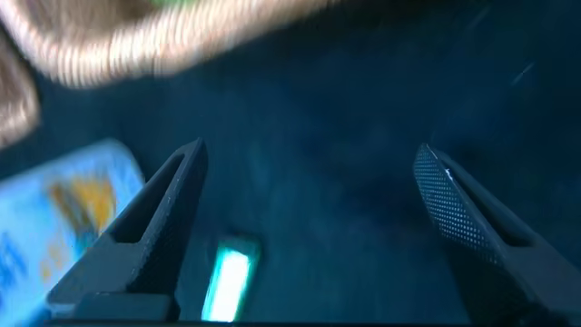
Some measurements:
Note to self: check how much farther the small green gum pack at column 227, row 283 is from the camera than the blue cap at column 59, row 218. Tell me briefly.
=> Around 7.0 cm, I think.
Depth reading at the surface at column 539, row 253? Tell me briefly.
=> 7.3 cm from the camera.
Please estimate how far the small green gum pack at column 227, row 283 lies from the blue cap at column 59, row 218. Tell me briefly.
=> 11.9 cm
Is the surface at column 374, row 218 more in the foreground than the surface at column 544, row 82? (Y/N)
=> N
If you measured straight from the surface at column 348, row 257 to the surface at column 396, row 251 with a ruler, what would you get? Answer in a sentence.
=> I get 3.5 cm.
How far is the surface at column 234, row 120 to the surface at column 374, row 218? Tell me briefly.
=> Looks like 11.6 cm.
